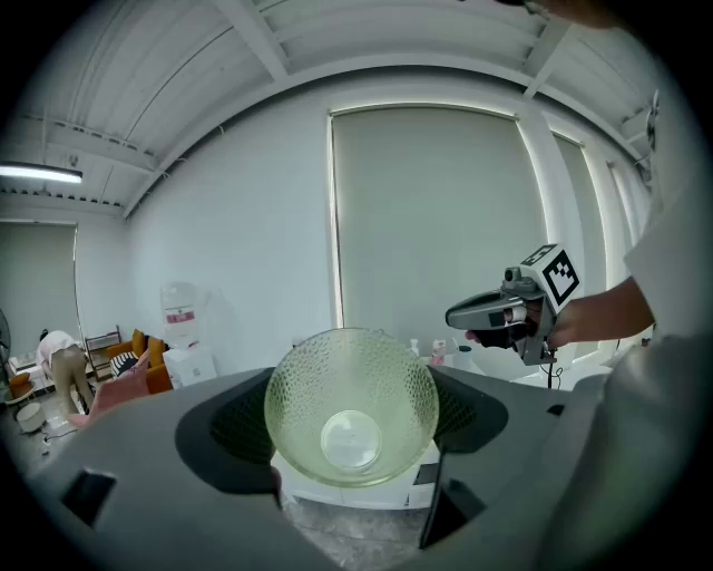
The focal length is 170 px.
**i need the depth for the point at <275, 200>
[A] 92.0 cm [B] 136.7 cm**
A

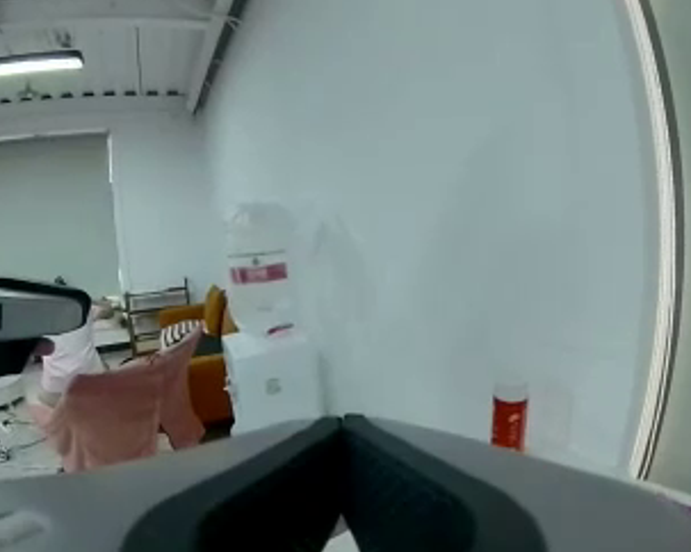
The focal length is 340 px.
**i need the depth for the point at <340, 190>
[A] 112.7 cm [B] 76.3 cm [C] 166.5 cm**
A

